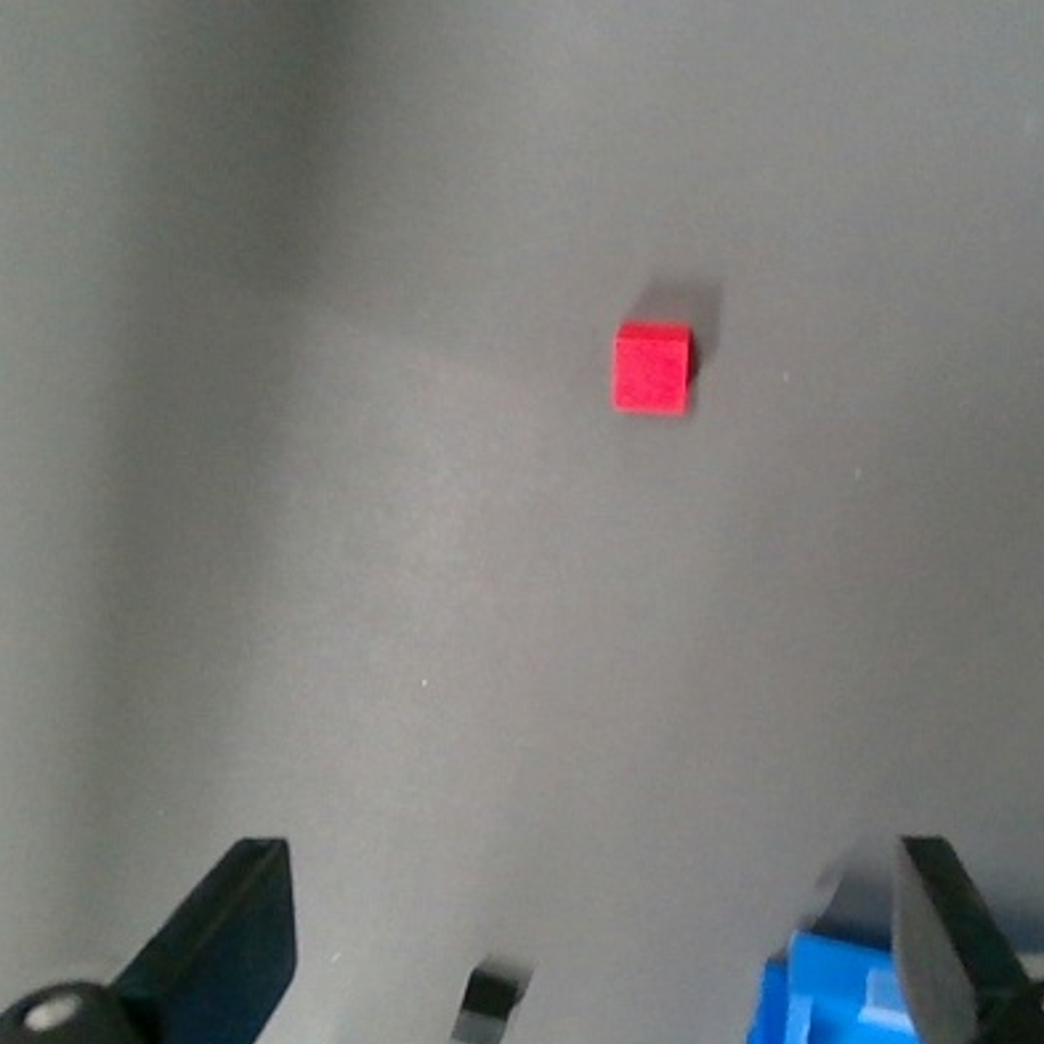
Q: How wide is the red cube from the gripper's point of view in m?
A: 0.038m
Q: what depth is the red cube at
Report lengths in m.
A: 0.519m
